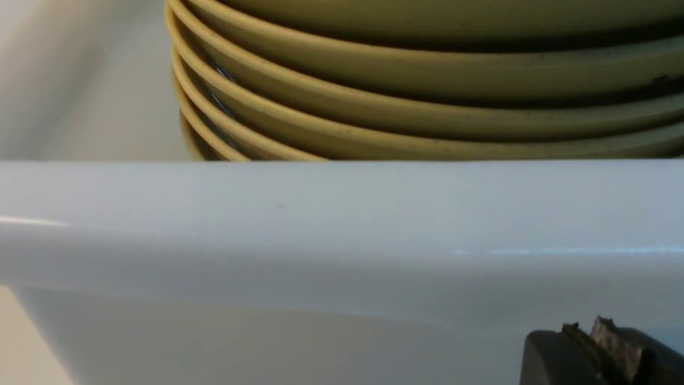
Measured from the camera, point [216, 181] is 4.7 inches away.
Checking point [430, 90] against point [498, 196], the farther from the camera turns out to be point [430, 90].
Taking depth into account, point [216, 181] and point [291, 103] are 2.0 inches apart.
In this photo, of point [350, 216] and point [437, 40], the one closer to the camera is point [350, 216].
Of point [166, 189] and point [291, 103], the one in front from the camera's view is point [166, 189].
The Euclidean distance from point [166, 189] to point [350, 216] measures 1.3 inches.
